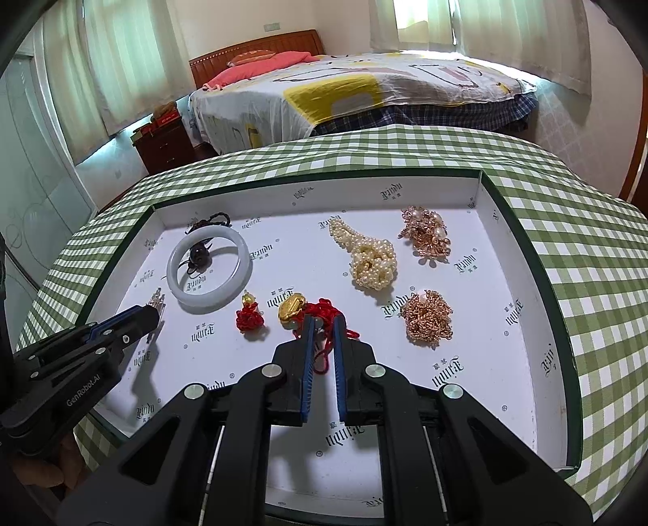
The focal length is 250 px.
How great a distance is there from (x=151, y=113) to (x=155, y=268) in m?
2.303

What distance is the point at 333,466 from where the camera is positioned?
87 mm

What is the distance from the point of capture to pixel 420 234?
163mm

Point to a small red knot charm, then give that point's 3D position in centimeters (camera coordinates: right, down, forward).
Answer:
[249, 316], at (-4.2, 3.1, 13.5)

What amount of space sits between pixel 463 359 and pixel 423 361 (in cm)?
2.3

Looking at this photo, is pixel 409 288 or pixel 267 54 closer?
pixel 409 288

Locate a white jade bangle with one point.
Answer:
(209,271)

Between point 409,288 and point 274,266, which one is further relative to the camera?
point 274,266

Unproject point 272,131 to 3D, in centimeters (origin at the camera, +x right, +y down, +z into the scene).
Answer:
(-10.8, -27.3, 46.8)

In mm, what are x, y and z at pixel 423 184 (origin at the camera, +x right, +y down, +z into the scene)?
(78, -61, 180)

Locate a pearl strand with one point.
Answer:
[373, 259]

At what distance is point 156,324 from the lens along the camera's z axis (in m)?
0.148

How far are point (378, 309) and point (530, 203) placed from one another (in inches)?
7.64

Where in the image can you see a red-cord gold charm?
[298, 308]

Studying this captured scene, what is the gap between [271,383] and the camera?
7.2 centimetres

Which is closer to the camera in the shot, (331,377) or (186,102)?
(331,377)

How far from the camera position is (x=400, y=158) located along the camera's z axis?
0.242 m

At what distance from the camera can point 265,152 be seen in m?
0.359

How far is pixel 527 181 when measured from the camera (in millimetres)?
194

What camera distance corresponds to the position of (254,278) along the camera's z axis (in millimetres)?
173

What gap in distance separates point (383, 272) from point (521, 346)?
3.82 inches
